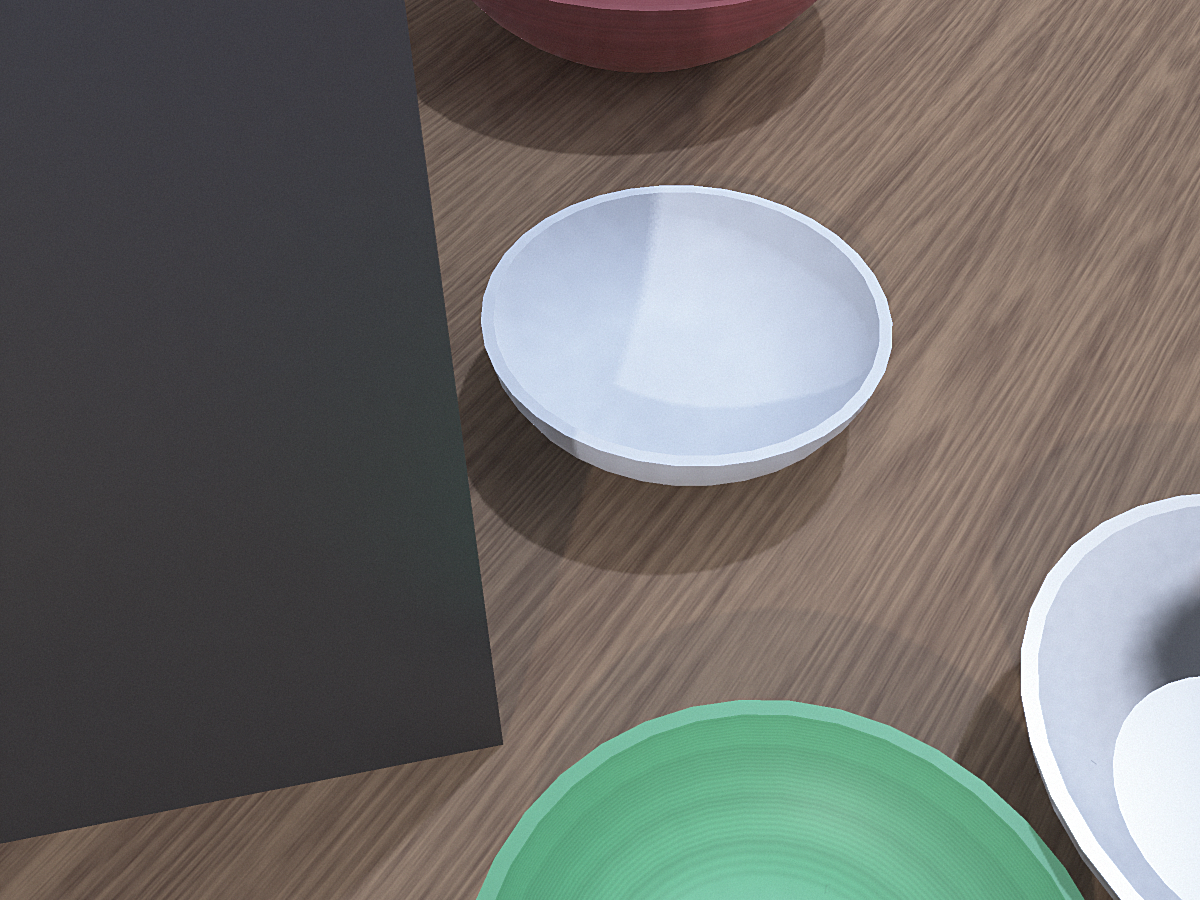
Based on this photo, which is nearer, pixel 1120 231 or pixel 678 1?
pixel 1120 231

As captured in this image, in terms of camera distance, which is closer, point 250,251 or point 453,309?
point 250,251

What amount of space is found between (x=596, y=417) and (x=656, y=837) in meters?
0.111

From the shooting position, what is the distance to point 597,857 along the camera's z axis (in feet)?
0.679

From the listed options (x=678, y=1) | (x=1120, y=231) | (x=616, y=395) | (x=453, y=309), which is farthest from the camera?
(x=678, y=1)

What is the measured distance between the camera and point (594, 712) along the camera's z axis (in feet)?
0.785

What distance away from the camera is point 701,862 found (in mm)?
213

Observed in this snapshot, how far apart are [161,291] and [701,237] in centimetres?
20.2

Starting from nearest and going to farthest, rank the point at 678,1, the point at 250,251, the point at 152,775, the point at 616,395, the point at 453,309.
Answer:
the point at 250,251
the point at 152,775
the point at 616,395
the point at 453,309
the point at 678,1

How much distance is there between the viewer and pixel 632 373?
0.298 metres

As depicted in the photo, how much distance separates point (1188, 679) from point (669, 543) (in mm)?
114

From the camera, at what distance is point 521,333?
0.956 ft

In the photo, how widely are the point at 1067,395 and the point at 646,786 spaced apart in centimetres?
16.3

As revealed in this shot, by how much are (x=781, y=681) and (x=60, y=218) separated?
6.79 inches

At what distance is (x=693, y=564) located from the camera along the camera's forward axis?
26.4 cm

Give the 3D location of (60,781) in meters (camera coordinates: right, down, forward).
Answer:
(-0.098, 0.060, 0.208)

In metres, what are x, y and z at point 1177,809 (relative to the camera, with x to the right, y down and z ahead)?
(0.112, 0.070, 0.222)

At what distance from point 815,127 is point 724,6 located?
0.056 m

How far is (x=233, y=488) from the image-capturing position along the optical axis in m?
0.160

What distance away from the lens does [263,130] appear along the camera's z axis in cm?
12.0

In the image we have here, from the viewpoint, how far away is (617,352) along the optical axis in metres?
0.303

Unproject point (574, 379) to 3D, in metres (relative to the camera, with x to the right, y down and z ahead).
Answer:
(-0.007, -0.018, 0.296)
